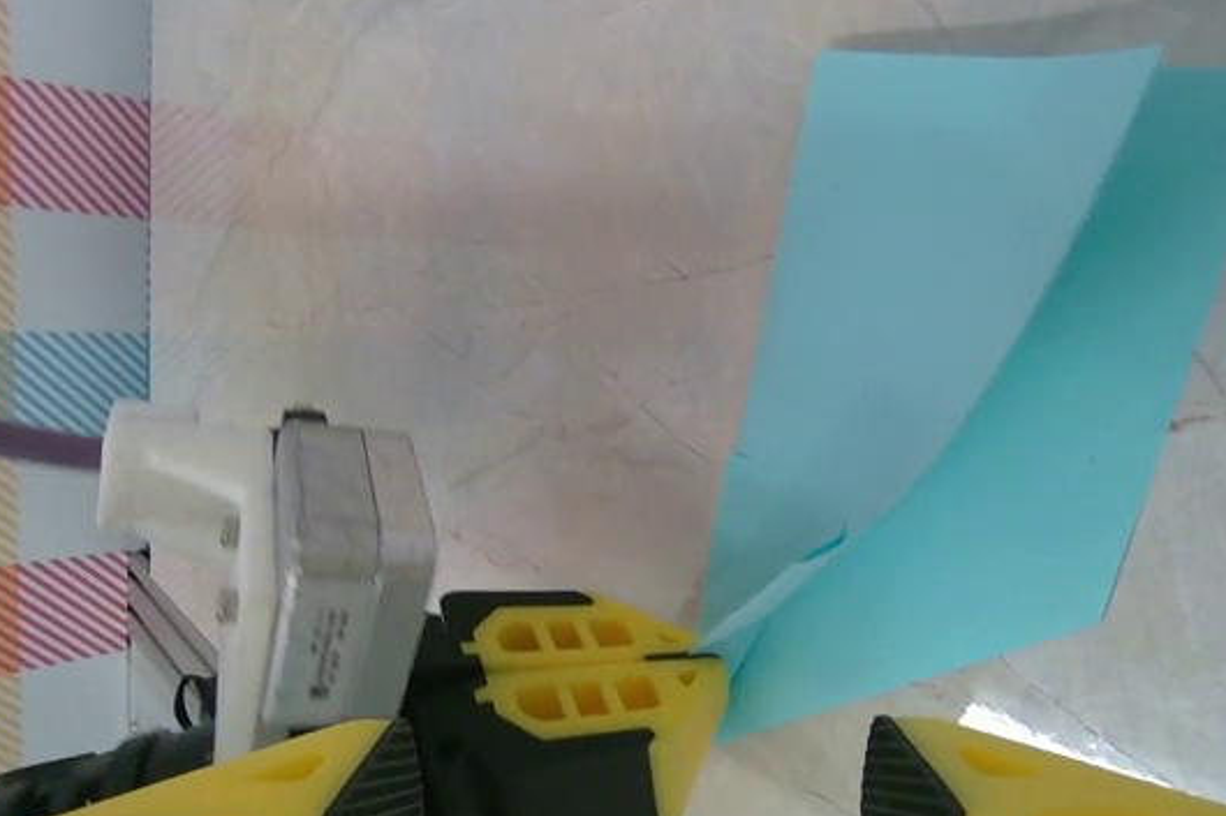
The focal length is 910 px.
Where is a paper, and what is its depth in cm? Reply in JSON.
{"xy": [993, 555], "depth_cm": 18.6}
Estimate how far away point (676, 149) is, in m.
0.248
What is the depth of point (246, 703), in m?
0.157
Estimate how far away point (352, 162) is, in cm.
39.4
